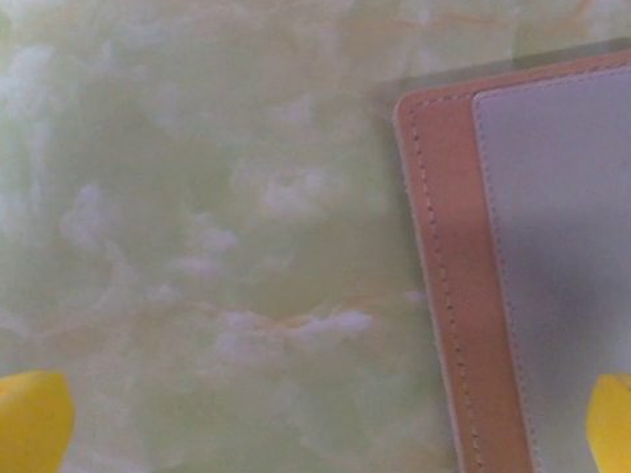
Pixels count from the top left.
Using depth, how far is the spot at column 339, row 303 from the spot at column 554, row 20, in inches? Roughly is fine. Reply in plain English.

The 3D distance between the spot at column 339, row 303 and the spot at column 554, row 20 comes to 3 inches.

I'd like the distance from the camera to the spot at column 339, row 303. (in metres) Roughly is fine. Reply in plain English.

The range from the camera to the spot at column 339, row 303 is 0.12 metres.

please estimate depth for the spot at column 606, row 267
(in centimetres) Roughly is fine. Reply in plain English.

Relative to the camera, the spot at column 606, row 267 sits at a depth of 11 centimetres.

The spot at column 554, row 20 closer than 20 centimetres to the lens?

Yes

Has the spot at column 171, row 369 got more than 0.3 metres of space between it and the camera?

No

